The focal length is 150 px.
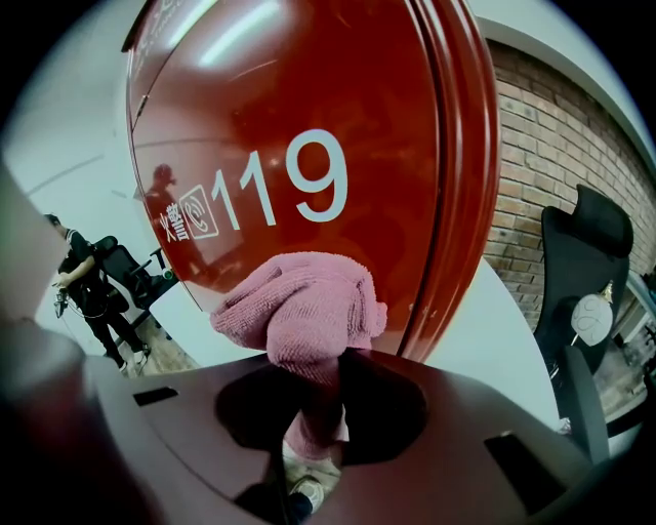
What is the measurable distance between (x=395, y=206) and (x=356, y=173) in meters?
0.032

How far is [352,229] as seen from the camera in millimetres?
103

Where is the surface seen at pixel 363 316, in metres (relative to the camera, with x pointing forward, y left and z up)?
(0.089, -0.022, -0.028)

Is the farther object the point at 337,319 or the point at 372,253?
the point at 372,253

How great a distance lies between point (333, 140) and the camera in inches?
3.13

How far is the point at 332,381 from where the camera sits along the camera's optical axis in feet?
0.240

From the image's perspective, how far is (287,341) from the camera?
0.221ft

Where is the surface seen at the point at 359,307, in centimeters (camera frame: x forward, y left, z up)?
(8.8, -1.9, -2.2)

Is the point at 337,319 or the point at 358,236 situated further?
the point at 358,236

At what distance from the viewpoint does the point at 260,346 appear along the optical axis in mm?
91

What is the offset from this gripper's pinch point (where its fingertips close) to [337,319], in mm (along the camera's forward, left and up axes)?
(-32, -13, 28)

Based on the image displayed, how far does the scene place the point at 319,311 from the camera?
2.93 inches

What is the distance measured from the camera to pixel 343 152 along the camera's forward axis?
0.080 metres

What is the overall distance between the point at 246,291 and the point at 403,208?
0.105m

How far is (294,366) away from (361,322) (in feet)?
0.147

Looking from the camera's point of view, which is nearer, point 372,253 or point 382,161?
point 382,161

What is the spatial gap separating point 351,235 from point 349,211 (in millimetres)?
16

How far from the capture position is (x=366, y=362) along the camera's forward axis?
0.070m

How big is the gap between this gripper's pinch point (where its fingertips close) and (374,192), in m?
0.110

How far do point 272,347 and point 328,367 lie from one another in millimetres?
30

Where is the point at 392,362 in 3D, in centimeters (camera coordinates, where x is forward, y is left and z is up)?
(6.6, -3.3, -4.6)

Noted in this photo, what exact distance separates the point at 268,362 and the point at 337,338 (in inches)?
1.45

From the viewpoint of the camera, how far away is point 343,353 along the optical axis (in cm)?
8.3
